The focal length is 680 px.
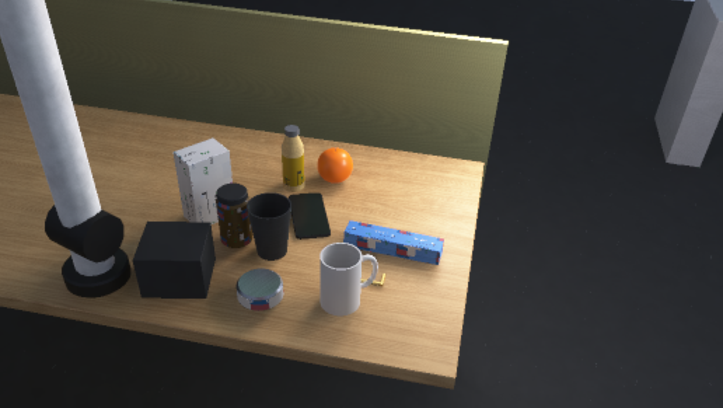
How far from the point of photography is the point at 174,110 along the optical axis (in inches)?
75.65

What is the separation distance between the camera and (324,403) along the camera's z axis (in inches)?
82.85

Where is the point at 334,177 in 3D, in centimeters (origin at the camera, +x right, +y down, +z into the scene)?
(-6.2, -5.9, 153.4)

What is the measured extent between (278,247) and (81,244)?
1.159 ft

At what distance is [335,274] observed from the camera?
117.1cm

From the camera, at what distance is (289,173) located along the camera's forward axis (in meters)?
1.512

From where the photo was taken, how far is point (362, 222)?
1458mm

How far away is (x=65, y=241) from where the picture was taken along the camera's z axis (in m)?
1.190

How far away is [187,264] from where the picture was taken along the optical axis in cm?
120.3

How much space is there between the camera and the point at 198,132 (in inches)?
68.30

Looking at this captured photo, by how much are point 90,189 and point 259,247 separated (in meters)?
0.329

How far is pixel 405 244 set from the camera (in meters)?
1.345

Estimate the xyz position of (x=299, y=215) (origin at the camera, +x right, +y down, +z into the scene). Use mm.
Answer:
(-134, 25, 1457)

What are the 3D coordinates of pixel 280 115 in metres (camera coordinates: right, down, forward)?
(-0.218, -0.238, 1.858)
